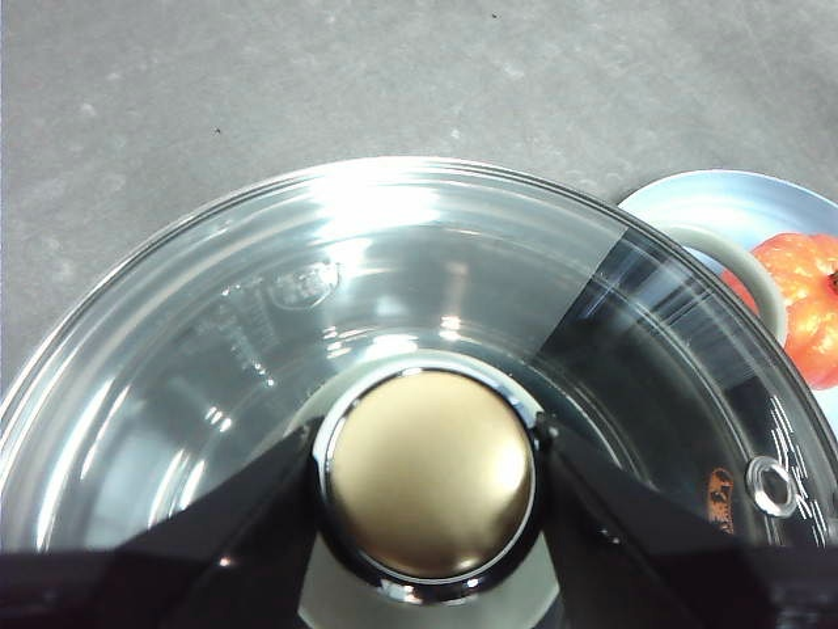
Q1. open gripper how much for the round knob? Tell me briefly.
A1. A gripper closing on the round knob needs an opening of about 0.037 meters.

